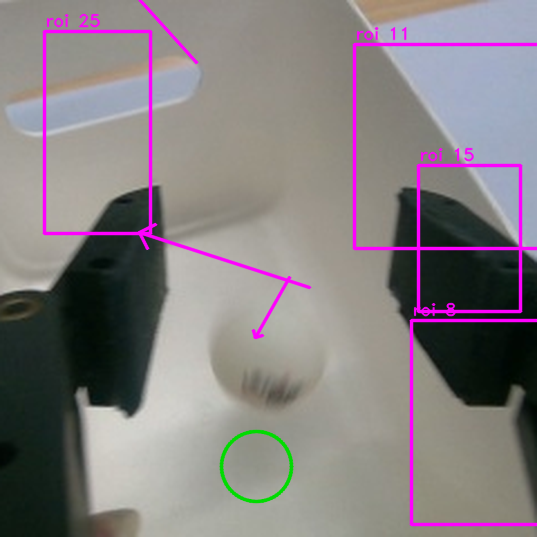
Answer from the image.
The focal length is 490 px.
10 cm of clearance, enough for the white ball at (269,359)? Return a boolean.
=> true
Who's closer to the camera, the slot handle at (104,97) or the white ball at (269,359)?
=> The white ball is nearer.
